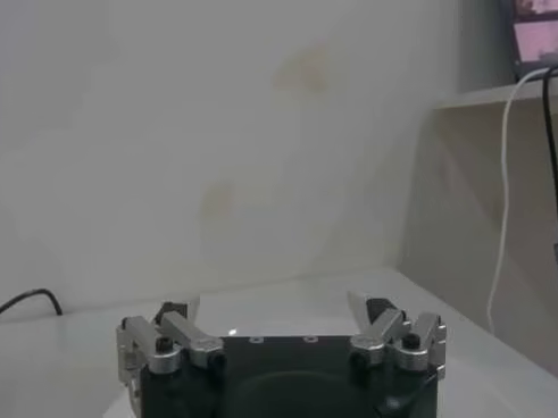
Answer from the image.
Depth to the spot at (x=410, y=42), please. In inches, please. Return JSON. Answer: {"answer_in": 22.9}
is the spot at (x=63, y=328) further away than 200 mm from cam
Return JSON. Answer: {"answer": true}
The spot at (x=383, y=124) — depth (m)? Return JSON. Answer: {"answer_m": 0.596}
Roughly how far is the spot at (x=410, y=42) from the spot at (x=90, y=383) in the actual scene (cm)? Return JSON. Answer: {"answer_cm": 62.4}
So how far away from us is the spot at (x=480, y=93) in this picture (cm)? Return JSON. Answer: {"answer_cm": 49.9}
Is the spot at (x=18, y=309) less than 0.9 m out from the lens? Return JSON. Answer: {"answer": true}
